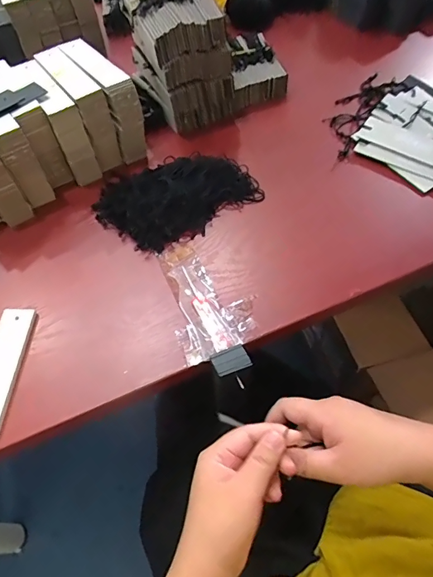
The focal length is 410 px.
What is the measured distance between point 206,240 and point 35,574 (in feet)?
3.300

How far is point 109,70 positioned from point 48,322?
30.9 cm

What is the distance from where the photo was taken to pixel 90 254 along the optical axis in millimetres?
468

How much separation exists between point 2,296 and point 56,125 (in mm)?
204

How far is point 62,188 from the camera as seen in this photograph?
0.530 metres

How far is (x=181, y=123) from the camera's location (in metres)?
0.574

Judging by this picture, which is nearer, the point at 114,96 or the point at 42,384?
the point at 42,384

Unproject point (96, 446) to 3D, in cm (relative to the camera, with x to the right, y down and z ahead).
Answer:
(-32.6, 42.9, 109.8)

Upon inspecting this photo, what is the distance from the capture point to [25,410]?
0.367 metres

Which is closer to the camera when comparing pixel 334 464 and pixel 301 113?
pixel 334 464

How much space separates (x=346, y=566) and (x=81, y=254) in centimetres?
43.0

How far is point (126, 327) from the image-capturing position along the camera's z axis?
40.8cm

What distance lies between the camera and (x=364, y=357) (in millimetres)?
889

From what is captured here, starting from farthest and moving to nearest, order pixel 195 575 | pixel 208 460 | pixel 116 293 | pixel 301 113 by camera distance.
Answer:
pixel 301 113, pixel 116 293, pixel 208 460, pixel 195 575

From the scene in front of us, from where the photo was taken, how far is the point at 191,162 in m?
0.485

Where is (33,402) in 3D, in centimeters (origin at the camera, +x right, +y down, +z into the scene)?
(-16.8, 10.4, 37.2)

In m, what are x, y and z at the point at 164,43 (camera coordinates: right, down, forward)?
(-0.061, -0.291, 0.481)

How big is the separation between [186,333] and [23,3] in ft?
2.039

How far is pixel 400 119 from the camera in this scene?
54.3 cm

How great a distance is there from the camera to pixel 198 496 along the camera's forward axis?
0.306 m

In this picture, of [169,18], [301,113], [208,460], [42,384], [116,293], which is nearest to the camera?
[208,460]

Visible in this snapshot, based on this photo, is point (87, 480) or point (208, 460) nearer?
point (208, 460)

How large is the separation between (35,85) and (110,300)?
0.270 metres
